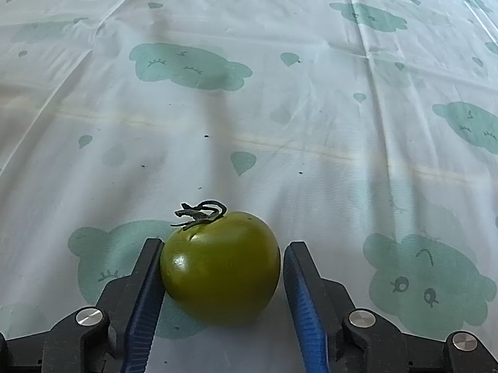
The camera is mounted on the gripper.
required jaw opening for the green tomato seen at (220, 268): 36 millimetres
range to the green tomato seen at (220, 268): 96 millimetres
